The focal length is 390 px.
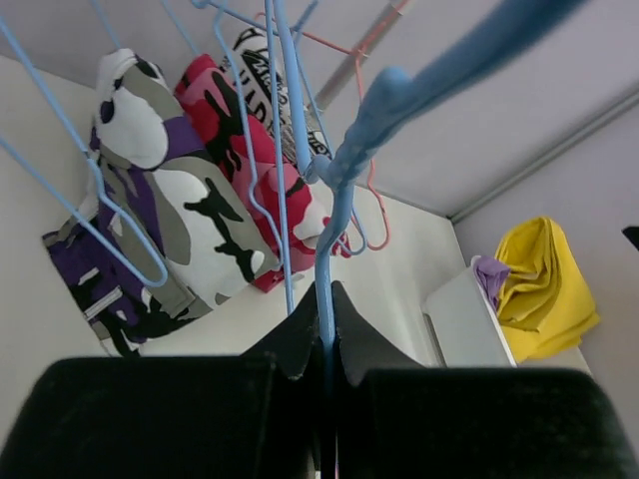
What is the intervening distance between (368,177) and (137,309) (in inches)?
23.73

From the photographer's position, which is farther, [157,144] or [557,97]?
[557,97]

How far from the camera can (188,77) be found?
46.0cm

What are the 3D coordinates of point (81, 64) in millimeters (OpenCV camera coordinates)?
(-397, -287, 628)

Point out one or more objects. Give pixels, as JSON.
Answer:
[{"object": "bare blue hanger", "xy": [328, 239]}]

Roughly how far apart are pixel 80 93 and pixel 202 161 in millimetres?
406

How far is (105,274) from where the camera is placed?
48.0 cm

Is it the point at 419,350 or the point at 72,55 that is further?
the point at 419,350

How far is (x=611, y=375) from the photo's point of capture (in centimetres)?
77.0

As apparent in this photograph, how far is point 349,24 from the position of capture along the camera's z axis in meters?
0.633

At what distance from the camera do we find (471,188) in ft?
3.483

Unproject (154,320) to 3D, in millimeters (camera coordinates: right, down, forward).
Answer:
(-196, 93, 448)

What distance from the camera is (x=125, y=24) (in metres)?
0.587

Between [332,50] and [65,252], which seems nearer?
[65,252]

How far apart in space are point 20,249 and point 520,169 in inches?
41.39

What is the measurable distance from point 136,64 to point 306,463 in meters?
0.426

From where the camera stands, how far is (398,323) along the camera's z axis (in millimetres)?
785

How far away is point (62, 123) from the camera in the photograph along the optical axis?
574 mm
